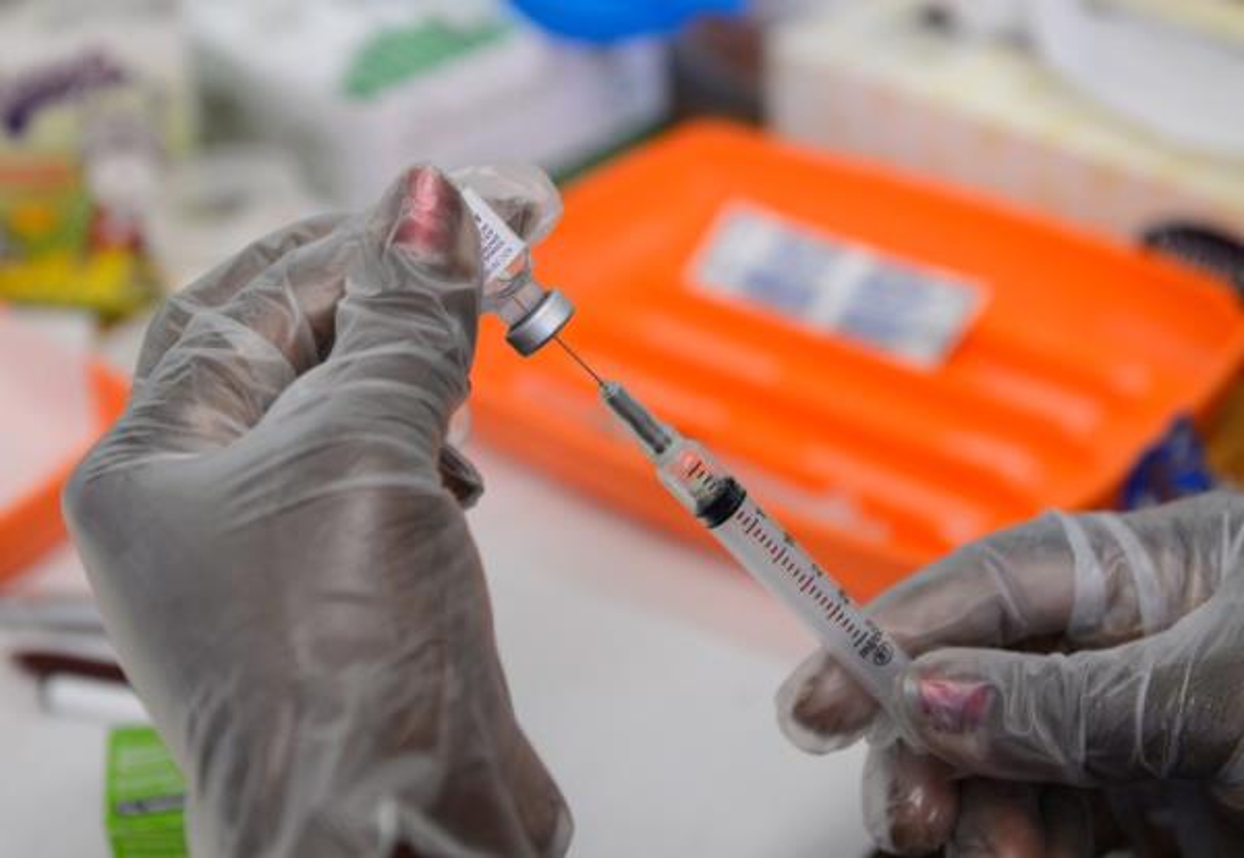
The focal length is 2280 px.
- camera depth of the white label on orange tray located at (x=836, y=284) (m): 0.680
